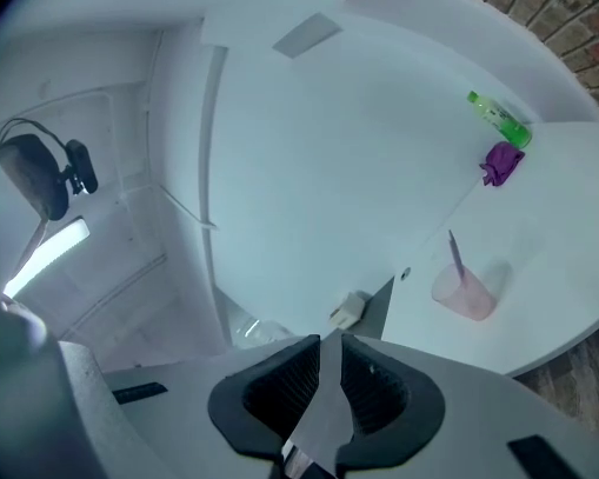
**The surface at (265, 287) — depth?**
Approx. 1403 mm.

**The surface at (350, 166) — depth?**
Approx. 648 mm.

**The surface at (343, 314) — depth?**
Approx. 811 mm.

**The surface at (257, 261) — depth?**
Approx. 1288 mm.

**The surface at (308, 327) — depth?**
Approx. 1350 mm.

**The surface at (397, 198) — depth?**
Approx. 595 mm.

